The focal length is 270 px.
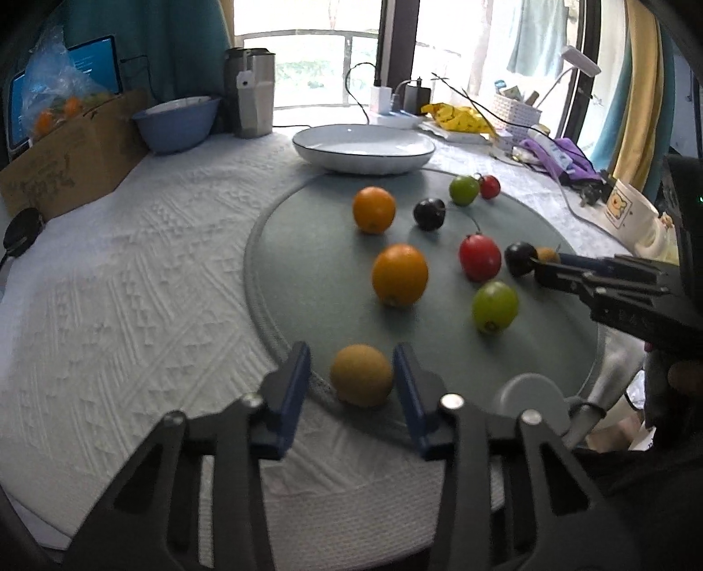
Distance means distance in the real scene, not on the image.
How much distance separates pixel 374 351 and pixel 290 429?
4.9 cm

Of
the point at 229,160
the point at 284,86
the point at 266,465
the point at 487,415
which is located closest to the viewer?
the point at 487,415

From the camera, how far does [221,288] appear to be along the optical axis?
15.9 cm

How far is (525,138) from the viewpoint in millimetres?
416

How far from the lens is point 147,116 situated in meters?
0.252

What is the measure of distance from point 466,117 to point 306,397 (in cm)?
51.9

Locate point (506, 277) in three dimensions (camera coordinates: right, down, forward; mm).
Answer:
(118, -5, 178)

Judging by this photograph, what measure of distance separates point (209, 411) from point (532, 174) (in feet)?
1.727

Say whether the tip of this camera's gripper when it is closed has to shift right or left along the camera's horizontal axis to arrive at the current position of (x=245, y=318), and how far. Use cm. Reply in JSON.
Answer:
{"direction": "left", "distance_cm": 5.9}

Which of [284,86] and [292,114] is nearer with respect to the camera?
[292,114]

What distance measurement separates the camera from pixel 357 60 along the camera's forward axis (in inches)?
57.31

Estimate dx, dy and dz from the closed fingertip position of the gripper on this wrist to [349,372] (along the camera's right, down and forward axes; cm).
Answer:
(0.0, 0.1, -2.6)

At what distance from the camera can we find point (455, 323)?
0.148 metres

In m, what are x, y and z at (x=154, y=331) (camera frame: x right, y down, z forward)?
(-0.119, 0.029, 0.130)

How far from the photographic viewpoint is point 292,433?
77 mm

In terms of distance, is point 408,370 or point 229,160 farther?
point 229,160

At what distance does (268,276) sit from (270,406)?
0.104 m

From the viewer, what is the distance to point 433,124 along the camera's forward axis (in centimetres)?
43.5

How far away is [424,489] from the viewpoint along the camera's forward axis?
0.089 meters

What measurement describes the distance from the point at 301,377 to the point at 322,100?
209.1 cm

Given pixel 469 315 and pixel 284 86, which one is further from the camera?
pixel 284 86

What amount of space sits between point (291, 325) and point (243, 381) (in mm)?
40

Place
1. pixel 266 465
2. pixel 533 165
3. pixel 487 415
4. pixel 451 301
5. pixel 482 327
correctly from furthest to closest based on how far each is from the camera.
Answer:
pixel 533 165, pixel 451 301, pixel 482 327, pixel 266 465, pixel 487 415

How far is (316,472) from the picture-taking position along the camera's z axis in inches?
3.68

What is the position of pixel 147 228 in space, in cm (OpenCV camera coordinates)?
(-19.1, -5.3, 19.8)

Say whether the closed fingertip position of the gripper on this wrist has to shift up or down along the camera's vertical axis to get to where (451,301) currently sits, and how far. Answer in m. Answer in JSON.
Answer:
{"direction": "up", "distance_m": 0.024}

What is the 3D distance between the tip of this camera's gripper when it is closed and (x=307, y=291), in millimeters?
49
